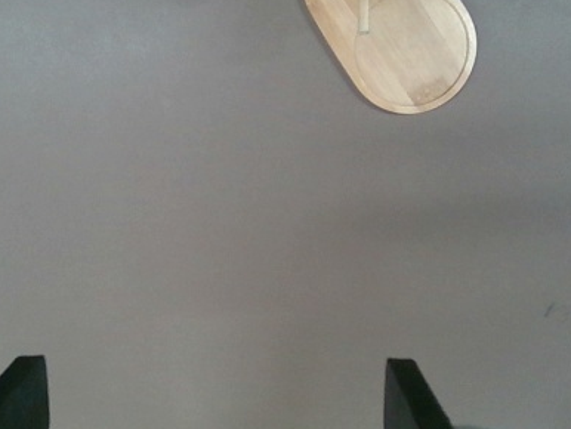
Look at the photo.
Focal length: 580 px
<question>Taking the point at [395, 12] as the reference, how far behind it is pixel [190, 377] in depth (cm)? Answer in a sentence.</question>
<answer>Subtracting the depth of the point at [395, 12] from that of pixel [190, 377] gives 10.0 cm.</answer>
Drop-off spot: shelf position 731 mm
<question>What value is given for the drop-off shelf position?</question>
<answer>731 mm</answer>
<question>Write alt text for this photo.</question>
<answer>A rounded wooden board on a plain grey surface, seen from above with two dark gripper tips at the bottom edge.</answer>
<question>Looking at this photo, what's the depth of pixel [326, 89] (cm)? Answer in a sentence.</question>
<answer>Pixel [326, 89] has a depth from the camera of 61.5 cm.</answer>
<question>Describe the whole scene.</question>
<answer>The camera looks down at a plain grey surface that is mostly empty. A light wooden board with a rounded end and a pale upright piece on it is partly visible at the top, right of centre. Two dark gripper fingers poke in at the bottom, and there is a faint dark mark near the right edge.</answer>
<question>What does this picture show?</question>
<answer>It shows a mostly empty grey surface with part of a light wooden board at the top and two dark gripper fingers at the bottom.</answer>
